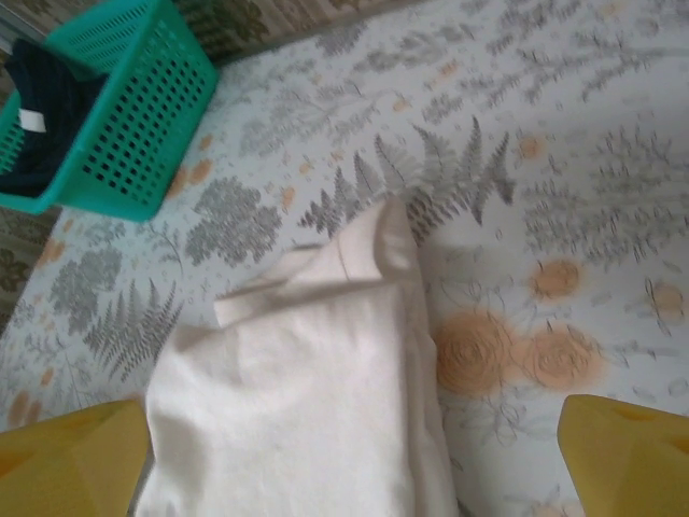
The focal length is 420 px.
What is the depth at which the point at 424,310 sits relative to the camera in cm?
21.7

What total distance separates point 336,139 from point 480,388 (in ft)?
0.708

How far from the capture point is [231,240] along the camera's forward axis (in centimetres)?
36.0

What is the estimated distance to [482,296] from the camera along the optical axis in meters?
0.224

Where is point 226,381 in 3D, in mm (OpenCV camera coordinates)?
(-61, 62, 211)

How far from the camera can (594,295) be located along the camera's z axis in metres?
0.195

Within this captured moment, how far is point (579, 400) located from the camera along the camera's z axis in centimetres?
8.5

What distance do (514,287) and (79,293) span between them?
477mm

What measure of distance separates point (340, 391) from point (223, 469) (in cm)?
7.2

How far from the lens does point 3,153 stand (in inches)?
22.13

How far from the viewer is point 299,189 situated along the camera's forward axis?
336 mm

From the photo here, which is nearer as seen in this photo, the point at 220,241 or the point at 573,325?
the point at 573,325

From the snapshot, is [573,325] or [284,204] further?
[284,204]

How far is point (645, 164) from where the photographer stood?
203 millimetres

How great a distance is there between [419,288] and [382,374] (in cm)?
5.7

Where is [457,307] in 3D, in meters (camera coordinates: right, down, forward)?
(0.060, 0.027, 0.229)

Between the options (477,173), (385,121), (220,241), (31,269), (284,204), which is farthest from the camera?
(31,269)

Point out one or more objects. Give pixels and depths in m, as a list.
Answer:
- cloth (311, 410): 0.195 m
